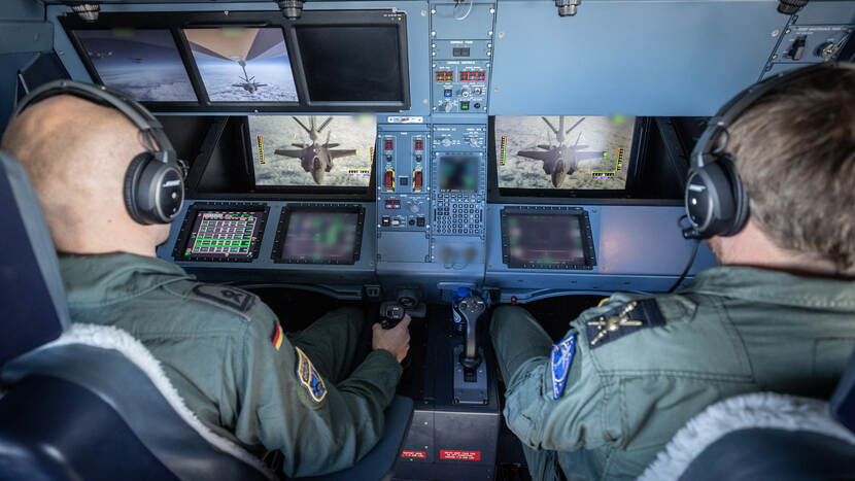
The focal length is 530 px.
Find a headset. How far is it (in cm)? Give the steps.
Position in the image: (146, 167)
Opposite edges: (68, 80), (179, 210)
Span in pixels = sqrt((179 - 68)**2 + (210 - 80)**2) = 171 px
Real span ~ 20.9 cm
Depth = focal length * real span / span in pixels = 530 * 20.9 / 171 = 64.8 cm
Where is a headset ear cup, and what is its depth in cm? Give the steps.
Position in the image: (738, 197)
Opposite edges: (728, 156), (741, 230)
Span in pixels = sqrt((741 - 728)**2 + (230 - 156)**2) = 75 px
Real span ~ 8.5 cm
Depth = focal length * real span / span in pixels = 530 * 8.5 / 75 = 60.1 cm
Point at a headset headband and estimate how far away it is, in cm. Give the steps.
Position in the image: (109, 101)
Opposite edges: (39, 87), (171, 144)
Span in pixels = sqrt((171 - 39)**2 + (144 - 87)**2) = 144 px
Real span ~ 17.6 cm
Depth = focal length * real span / span in pixels = 530 * 17.6 / 144 = 64.8 cm
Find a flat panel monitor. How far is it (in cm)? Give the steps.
Position in the image: (563, 151)
Opposite edges: (496, 152), (631, 151)
Span in pixels = sqrt((631 - 496)**2 + (152 - 151)**2) = 135 px
Real span ~ 36.0 cm
Depth = focal length * real span / span in pixels = 530 * 36.0 / 135 = 141.3 cm
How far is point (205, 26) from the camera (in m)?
1.059
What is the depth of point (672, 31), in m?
1.030
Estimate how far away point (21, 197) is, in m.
0.452
